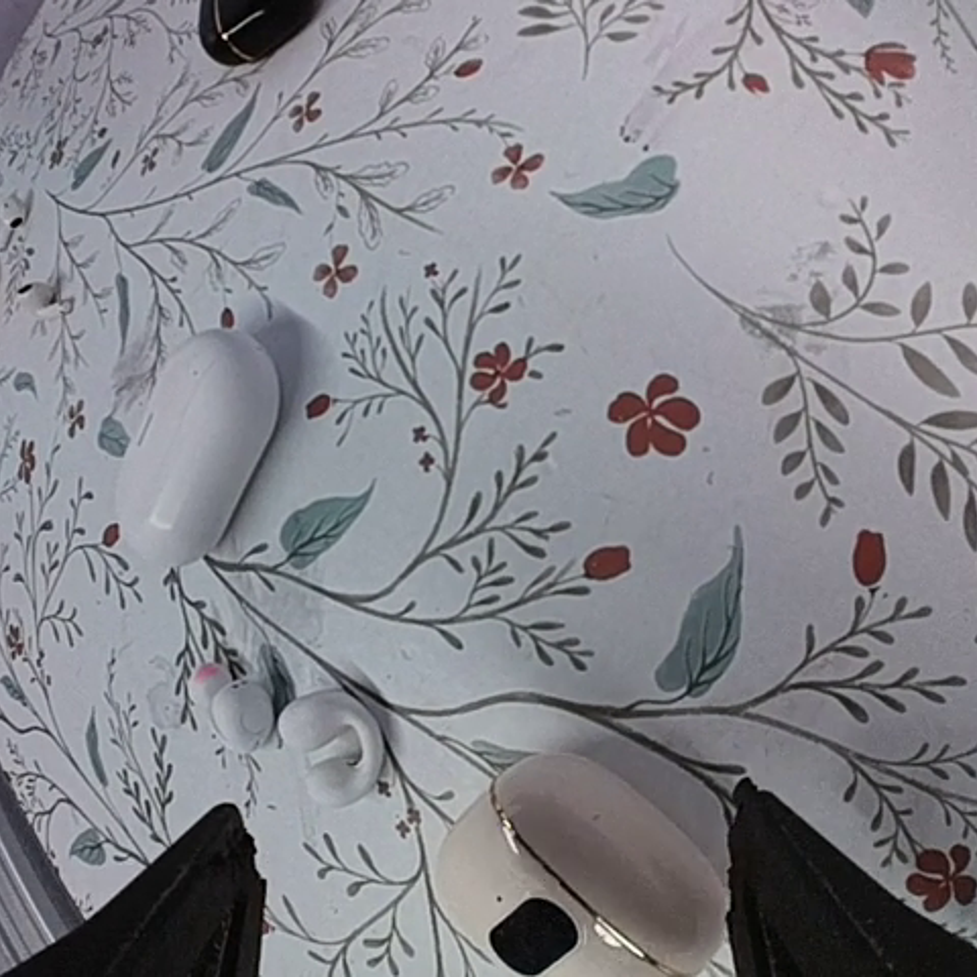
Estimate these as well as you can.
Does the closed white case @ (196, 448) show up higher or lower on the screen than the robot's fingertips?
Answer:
higher
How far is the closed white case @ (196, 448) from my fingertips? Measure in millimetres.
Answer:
115
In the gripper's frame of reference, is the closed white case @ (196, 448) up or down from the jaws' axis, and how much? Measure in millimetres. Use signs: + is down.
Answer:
-27
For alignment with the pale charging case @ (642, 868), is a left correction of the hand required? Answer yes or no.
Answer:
no
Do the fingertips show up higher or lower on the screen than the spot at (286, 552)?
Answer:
lower
